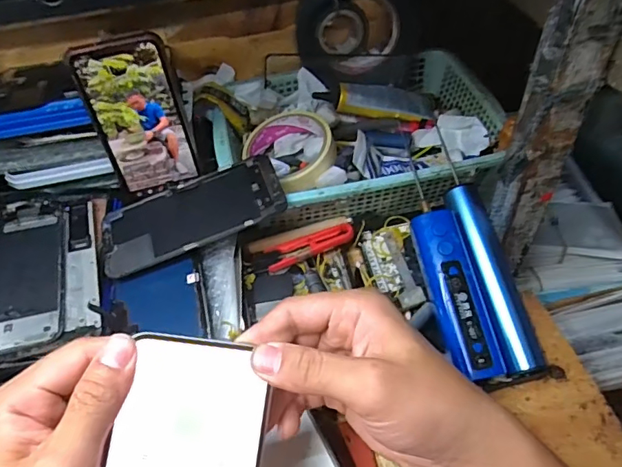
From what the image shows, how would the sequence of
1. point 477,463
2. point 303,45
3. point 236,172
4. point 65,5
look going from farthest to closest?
point 303,45 → point 236,172 → point 65,5 → point 477,463

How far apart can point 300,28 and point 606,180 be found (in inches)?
19.37

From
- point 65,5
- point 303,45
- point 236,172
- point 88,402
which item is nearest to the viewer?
point 88,402

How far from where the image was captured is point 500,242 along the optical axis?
400 millimetres

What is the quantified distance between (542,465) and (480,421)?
0.038 metres

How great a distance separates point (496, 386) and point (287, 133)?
0.308 meters

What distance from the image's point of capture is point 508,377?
0.364m

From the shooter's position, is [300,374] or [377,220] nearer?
[300,374]

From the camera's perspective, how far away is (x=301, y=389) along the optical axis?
24.5 cm

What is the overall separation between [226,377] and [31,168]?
12.15 inches

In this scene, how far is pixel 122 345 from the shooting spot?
9.68 inches

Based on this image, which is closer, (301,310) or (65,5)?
(301,310)

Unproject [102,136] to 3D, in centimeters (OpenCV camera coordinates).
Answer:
(-17.9, -8.4, 43.0)

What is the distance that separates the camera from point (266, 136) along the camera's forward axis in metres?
0.509

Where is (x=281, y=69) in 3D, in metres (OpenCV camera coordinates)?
(-0.031, -0.174, 0.528)

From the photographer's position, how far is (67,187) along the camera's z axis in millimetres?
469

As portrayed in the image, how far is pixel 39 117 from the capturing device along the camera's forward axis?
41.8cm

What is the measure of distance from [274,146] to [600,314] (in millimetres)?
365

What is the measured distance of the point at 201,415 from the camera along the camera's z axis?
9.98 inches

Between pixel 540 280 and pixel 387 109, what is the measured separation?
24.9cm

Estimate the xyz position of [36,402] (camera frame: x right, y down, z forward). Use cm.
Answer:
(-12.8, 7.9, 23.4)

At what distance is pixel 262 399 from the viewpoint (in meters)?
0.262
